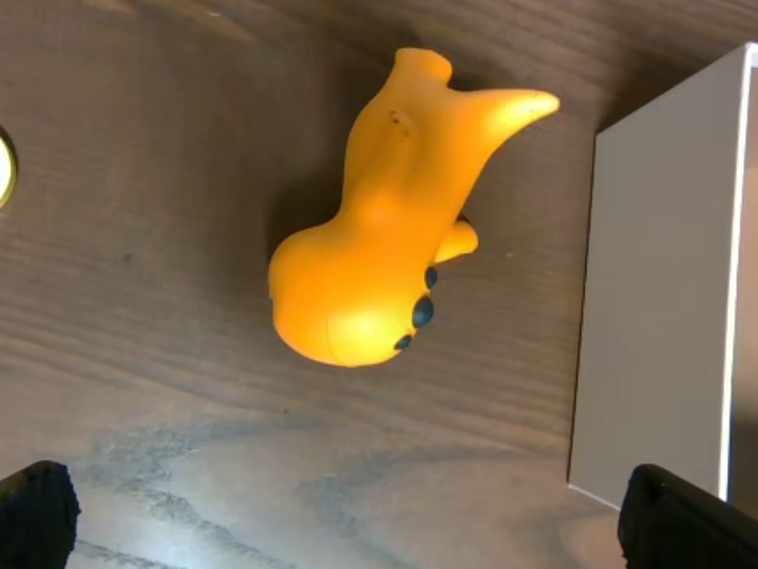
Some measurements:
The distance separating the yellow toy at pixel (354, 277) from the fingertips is 13.3 cm.
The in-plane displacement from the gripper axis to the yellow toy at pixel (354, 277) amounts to 0.6 cm to the right and 2.2 cm down.
